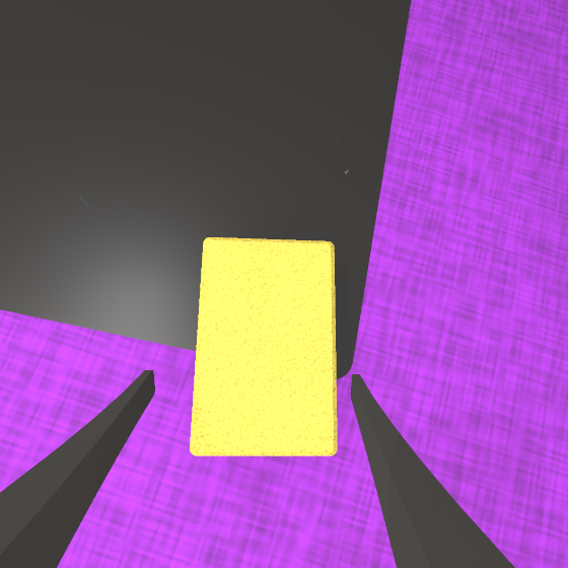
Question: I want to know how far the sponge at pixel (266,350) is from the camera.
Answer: ~14.5 cm

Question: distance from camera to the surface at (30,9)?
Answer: ~20.7 cm

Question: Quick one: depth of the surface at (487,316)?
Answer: ~18.7 cm

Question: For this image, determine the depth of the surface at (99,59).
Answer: ~20.3 cm

